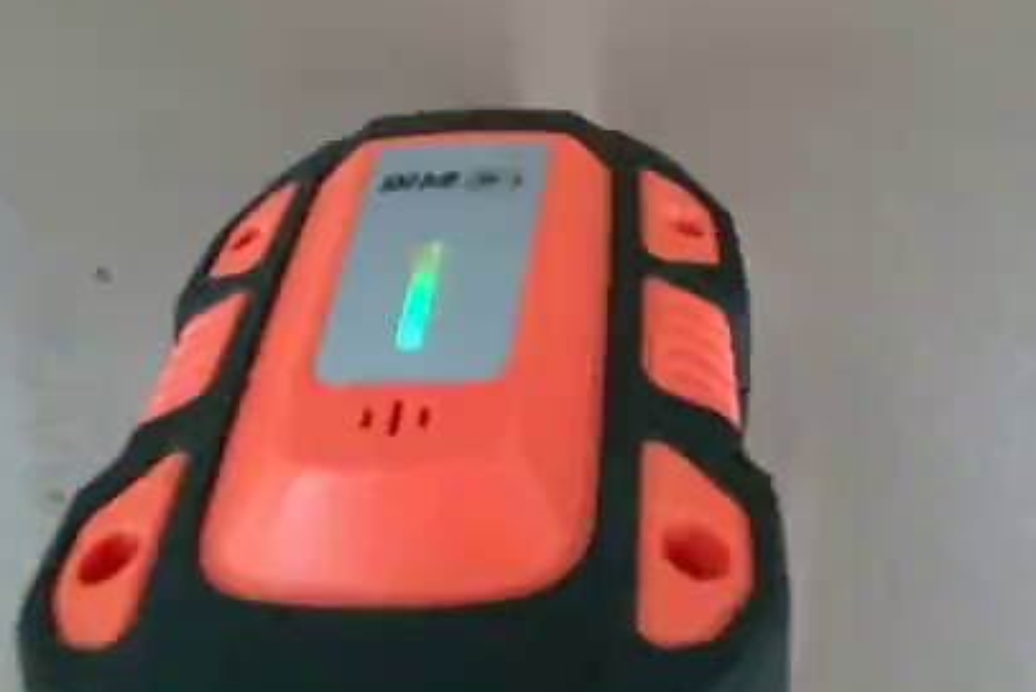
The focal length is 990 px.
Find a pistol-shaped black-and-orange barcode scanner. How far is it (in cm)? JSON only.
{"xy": [401, 637], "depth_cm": 7.2}
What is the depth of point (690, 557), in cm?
8.0
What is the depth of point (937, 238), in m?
0.186
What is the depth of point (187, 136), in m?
0.193
